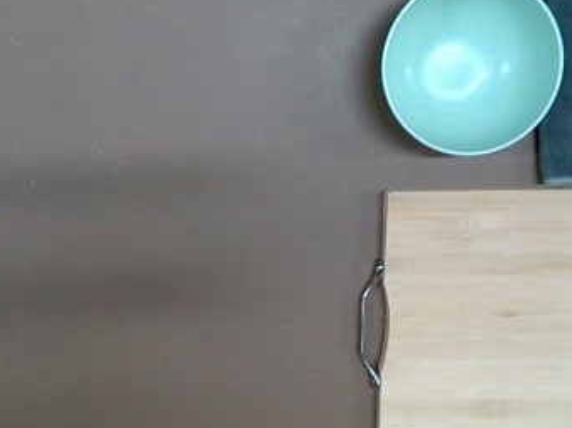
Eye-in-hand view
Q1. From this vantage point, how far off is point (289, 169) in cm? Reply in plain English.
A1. Point (289, 169) appears at a camera distance of 54.9 centimetres.

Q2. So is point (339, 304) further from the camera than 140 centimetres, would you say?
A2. No

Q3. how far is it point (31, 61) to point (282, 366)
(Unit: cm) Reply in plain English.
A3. The estimated distance from point (282, 366) to point (31, 61) is 33.7 centimetres.

